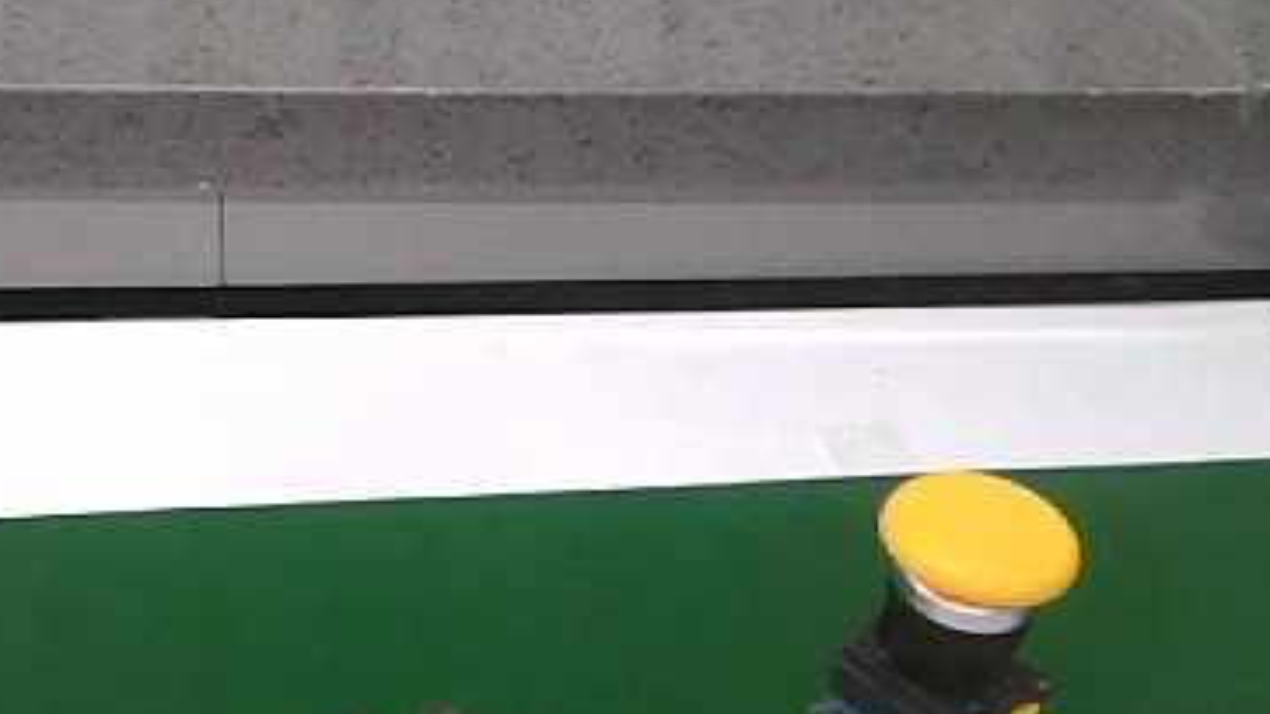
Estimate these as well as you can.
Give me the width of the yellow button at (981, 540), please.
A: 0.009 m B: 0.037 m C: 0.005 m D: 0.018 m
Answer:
B
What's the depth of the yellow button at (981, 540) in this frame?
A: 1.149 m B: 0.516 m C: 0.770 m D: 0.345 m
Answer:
D
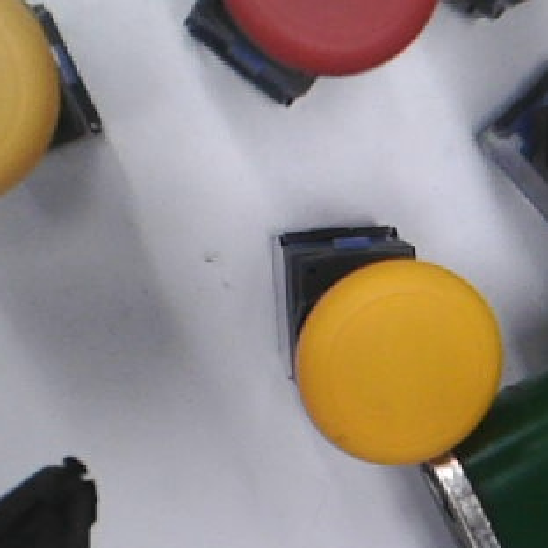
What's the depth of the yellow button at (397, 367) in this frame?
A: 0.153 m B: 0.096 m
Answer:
A
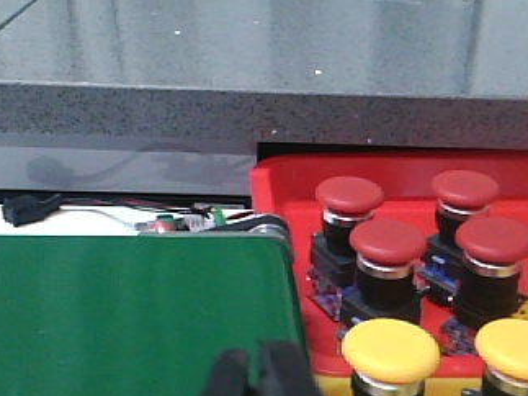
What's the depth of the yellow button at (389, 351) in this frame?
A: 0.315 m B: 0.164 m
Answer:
A
